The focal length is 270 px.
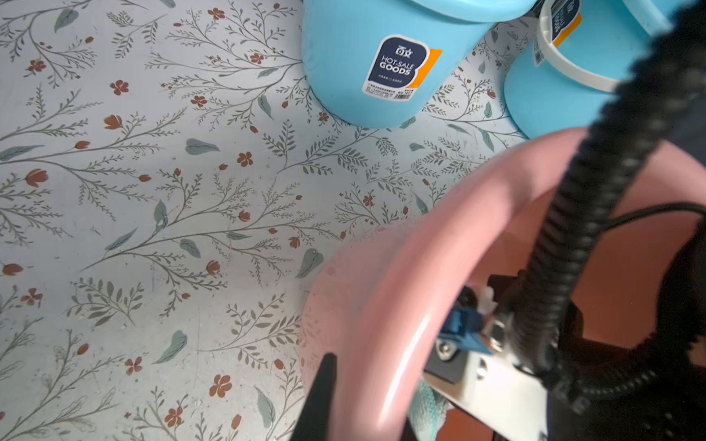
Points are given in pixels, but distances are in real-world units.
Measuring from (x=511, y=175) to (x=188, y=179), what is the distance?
28.4 cm

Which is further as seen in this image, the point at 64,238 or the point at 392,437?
the point at 64,238

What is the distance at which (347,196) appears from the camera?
31.0cm

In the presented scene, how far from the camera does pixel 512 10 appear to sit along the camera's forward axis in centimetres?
19.0

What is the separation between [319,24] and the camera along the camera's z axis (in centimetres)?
23.9

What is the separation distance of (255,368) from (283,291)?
0.064 meters

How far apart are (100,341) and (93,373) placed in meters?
0.021

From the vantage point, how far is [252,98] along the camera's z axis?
1.022 feet

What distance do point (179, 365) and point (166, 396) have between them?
2.1cm

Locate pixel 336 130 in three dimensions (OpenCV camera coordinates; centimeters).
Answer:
(-2.1, -10.4, 33.1)

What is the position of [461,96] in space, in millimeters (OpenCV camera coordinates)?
(164, -177, 411)

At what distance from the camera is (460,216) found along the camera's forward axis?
0.065 metres

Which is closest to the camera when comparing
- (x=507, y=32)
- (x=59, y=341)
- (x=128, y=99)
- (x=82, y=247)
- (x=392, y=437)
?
(x=392, y=437)

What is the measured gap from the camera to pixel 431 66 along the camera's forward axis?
237mm

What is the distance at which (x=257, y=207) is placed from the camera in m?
0.277

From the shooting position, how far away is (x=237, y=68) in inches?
12.51

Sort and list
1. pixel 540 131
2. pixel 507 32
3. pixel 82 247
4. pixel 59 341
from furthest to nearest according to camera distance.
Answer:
pixel 507 32, pixel 540 131, pixel 82 247, pixel 59 341

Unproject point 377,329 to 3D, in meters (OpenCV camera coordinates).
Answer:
(0.005, 0.021, 0.058)

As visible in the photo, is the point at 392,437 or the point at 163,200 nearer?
the point at 392,437

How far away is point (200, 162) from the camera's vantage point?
0.900 ft

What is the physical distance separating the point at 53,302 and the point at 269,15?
0.368 metres

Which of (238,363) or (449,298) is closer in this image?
(449,298)

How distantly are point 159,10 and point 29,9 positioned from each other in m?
0.116
